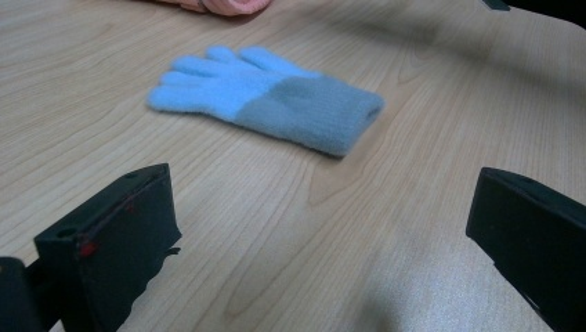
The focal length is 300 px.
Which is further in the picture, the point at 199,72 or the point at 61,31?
the point at 61,31

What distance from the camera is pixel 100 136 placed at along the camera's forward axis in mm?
161

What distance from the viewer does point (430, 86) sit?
220 millimetres

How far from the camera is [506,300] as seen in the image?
0.12 meters

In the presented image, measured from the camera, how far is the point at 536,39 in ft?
0.95

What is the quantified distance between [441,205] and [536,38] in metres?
0.27

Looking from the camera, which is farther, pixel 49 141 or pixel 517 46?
pixel 517 46

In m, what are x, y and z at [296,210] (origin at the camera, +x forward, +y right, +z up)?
(0.140, 0.002, -0.021)

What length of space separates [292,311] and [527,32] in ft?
1.17

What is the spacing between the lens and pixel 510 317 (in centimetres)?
11.5

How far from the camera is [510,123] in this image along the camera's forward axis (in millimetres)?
197

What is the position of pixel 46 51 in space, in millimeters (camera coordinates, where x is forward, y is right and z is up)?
(211, -175, 81)

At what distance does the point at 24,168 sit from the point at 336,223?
0.15 m

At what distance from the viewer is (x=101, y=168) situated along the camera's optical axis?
5.81 inches

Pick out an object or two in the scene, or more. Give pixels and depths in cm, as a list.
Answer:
- plain blue glove [267, 104]: 16.9 cm

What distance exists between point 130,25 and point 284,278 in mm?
243

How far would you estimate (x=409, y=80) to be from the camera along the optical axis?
222mm

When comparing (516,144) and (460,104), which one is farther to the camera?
(460,104)
